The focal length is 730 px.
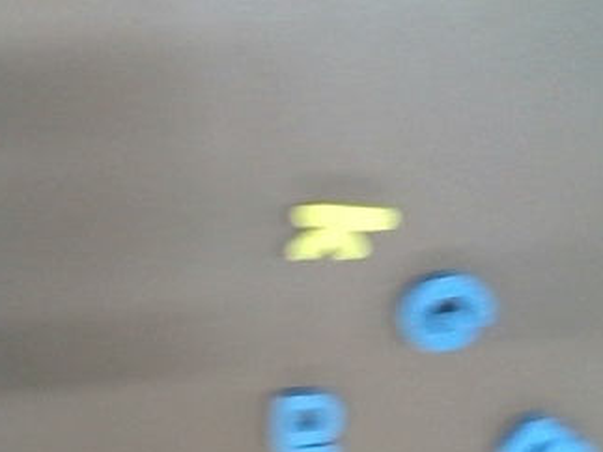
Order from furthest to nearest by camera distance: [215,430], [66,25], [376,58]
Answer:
[215,430] → [376,58] → [66,25]

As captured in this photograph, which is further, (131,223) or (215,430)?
(215,430)

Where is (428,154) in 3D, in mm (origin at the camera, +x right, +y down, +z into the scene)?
(46, -26, 281)

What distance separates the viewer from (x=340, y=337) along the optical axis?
297 mm

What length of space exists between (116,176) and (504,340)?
17.1 cm

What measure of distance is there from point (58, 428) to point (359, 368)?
12.9cm

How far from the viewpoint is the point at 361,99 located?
0.271 metres

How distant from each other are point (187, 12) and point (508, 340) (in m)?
0.183

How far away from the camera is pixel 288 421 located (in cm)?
29.8

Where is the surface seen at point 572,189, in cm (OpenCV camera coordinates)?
(10.3, -1.3, 29.4)

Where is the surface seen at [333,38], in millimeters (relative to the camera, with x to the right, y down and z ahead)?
(10, -66, 263)

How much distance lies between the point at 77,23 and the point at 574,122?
18.5 cm

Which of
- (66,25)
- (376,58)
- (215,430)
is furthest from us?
(215,430)

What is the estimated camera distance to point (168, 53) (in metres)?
0.256

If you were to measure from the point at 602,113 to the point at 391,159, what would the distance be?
8.0 cm

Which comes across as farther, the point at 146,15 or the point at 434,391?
the point at 434,391

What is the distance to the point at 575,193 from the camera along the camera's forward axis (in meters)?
0.294

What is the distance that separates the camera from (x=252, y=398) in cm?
30.0

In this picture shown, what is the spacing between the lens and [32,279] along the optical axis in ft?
0.888

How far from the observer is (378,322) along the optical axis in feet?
0.978

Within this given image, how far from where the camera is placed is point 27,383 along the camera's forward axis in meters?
0.282

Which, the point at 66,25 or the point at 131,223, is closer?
the point at 66,25

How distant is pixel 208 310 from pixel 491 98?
0.133 m
